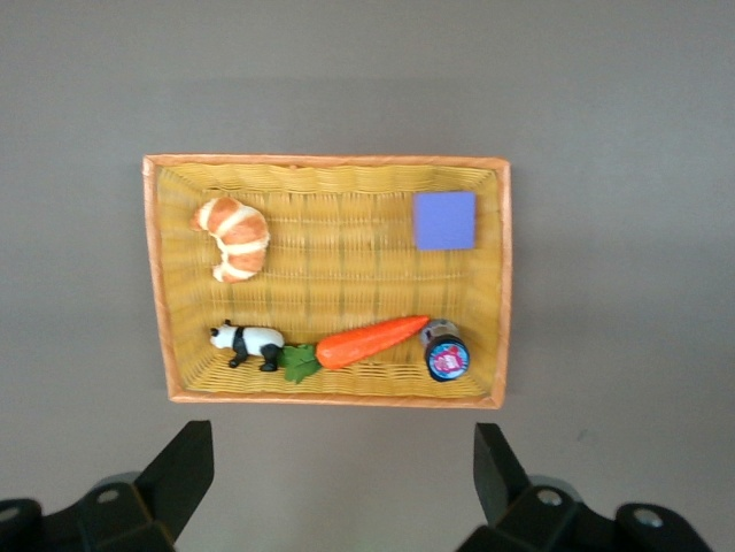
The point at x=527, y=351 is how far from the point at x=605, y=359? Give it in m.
Just about 0.103 metres.
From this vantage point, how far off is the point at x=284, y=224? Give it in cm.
Depth: 54.5 centimetres.
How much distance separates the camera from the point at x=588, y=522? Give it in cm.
10.2 centimetres from the camera.
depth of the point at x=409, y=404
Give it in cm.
Somewhere near 51.3 centimetres.
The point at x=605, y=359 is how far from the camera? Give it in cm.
The camera is 57.2 centimetres from the point at x=605, y=359.
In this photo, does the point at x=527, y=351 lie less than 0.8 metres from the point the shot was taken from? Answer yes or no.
yes
